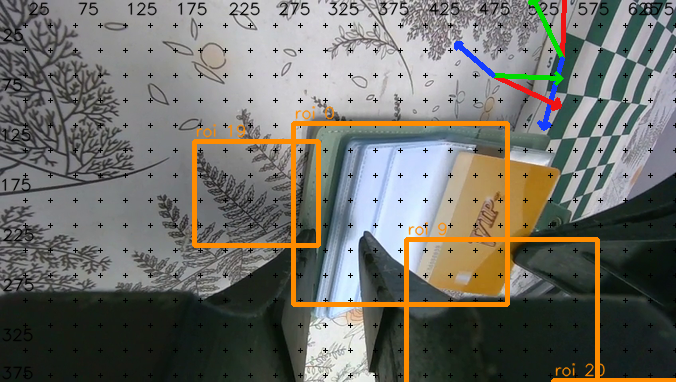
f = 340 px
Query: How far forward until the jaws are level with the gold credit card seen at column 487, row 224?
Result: 0.02 m.
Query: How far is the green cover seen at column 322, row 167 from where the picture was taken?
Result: 0.14 m.
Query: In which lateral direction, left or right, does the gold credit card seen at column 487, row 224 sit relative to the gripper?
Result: Right.
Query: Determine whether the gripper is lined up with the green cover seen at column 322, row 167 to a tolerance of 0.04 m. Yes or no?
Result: Yes.
